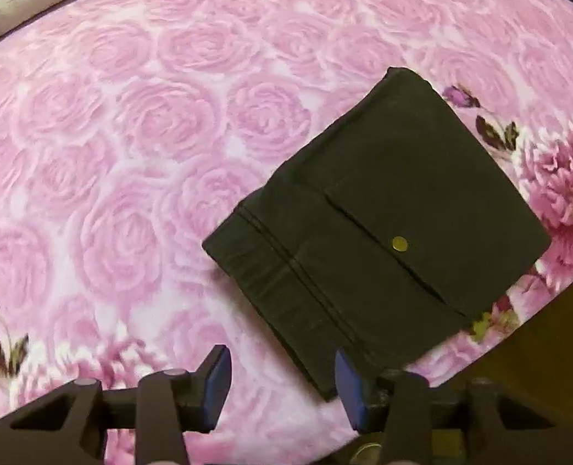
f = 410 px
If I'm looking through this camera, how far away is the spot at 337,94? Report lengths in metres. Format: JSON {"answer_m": 0.467}
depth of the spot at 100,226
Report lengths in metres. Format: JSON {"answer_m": 0.404}
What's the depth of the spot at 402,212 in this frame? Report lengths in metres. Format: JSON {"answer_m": 0.349}
